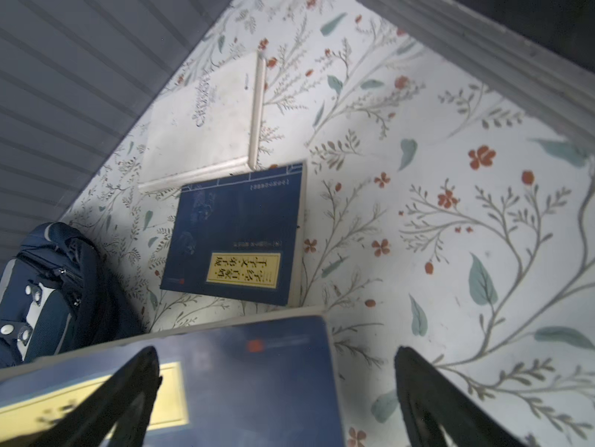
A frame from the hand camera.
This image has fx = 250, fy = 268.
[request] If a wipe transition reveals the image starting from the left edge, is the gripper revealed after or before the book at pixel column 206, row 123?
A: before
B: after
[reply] B
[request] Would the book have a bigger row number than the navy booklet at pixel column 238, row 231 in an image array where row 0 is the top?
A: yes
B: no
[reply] B
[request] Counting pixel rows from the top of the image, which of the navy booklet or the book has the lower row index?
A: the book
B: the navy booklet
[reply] A
